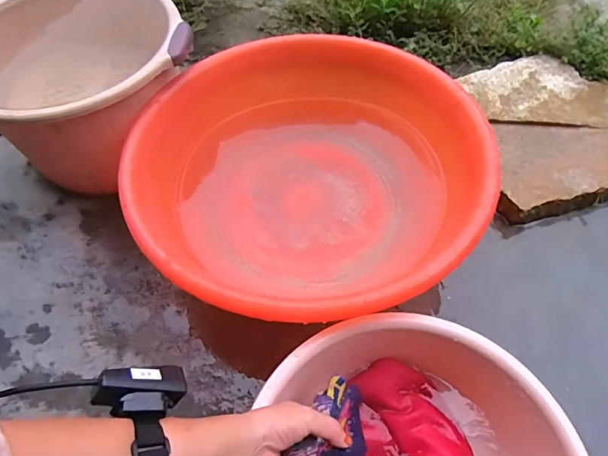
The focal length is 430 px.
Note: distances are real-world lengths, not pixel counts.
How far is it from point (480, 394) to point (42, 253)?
0.709m

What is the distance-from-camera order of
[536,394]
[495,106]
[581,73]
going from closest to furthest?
[536,394] → [495,106] → [581,73]

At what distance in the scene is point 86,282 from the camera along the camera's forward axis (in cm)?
70.1

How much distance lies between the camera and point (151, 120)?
2.200 ft

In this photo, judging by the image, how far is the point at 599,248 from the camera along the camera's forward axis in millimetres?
741

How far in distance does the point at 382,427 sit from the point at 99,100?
59.1 cm

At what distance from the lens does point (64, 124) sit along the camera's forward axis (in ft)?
2.038

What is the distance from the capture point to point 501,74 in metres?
0.906

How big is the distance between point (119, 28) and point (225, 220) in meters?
0.494

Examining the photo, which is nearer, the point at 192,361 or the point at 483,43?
the point at 192,361

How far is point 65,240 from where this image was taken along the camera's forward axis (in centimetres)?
74.4

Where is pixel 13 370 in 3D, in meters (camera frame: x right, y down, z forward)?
(-0.423, 0.207, 0.629)

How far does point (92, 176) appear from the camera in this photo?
29.47 inches

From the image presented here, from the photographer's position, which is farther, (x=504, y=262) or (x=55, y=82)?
(x=55, y=82)

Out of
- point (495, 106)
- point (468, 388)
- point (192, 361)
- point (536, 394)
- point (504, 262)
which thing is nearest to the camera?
point (536, 394)

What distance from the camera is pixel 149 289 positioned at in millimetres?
683

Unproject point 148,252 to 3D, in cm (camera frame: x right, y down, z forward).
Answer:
(-18.8, 3.0, 52.4)

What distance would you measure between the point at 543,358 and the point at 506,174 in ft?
1.035

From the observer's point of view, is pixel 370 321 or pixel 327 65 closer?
pixel 370 321

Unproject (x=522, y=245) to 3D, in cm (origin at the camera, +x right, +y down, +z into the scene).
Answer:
(37.6, 3.0, 73.7)

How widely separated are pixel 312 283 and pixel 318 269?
26mm

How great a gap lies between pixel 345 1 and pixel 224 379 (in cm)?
94.3

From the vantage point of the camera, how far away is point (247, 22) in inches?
45.73
